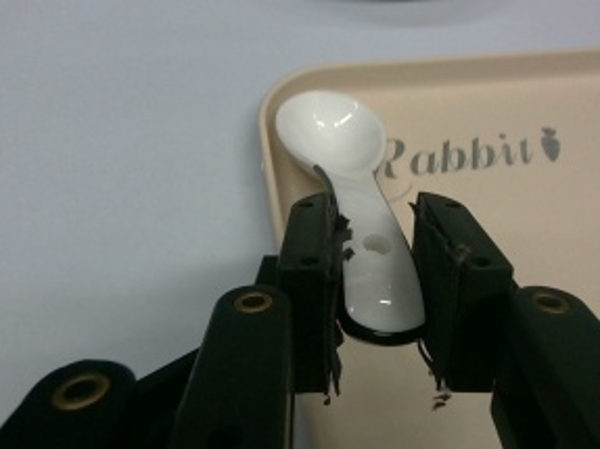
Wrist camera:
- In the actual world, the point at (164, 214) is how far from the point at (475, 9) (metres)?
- About 0.209 m.
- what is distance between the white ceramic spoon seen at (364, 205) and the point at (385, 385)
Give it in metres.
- Around 0.055 m.
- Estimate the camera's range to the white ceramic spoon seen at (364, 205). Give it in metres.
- I'd estimate 0.124 m.
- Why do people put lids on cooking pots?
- A lid traps heat and steam, so food cooks faster.
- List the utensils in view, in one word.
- Spoon
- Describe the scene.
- A glossy white spoon lies on a beige tray printed with the word "Rabbit". The black jaws of a gripper are on either side of its handle, and their pads look worn. The tray rests on a plain, pale surface.
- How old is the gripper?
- Can't tell from the photo.
